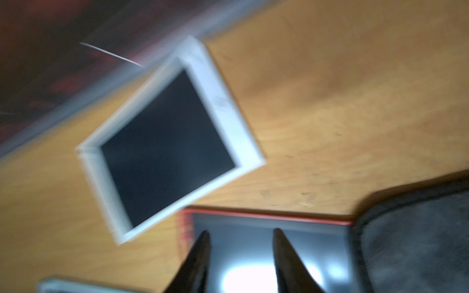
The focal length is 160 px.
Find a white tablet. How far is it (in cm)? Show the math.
Location: (165, 141)
Opposite edges: (132, 95), (193, 201)
Apparent size = sqrt((193 - 132)^2 + (201 - 95)^2) = 122 px
True size: about 16.2 cm
Depth = focal length * true size / apparent size = 160 * 16.2 / 122 = 21.2 cm
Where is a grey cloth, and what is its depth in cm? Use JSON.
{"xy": [416, 240], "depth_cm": 13.1}
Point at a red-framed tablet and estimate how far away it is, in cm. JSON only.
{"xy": [317, 235], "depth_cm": 16.6}
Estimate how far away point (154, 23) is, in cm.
20.5
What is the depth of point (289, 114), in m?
0.169
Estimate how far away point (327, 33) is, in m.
0.155
